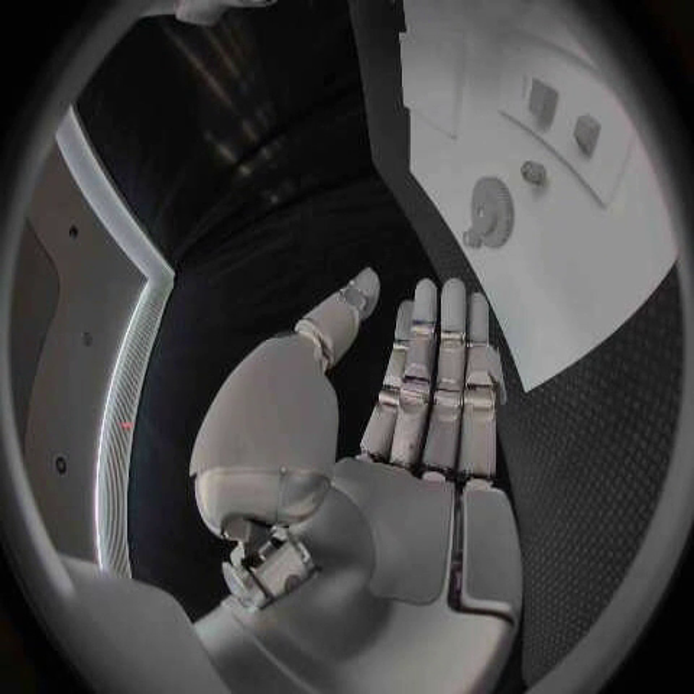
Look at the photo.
Roughly how far is pixel 266,326 from pixel 211,272 in the actual scene?
A: 0.708 metres
B: 2.239 metres
C: 1.259 metres
D: 3.983 metres
A: 0.708 metres

Tell me how far into the scene pixel 266,326 sits, measured from the camera.
A: 1.235 metres
B: 0.860 metres
B: 0.860 metres

What depth does the camera see pixel 198,360 at?
A: 1.833 metres
B: 0.883 metres
B: 0.883 metres

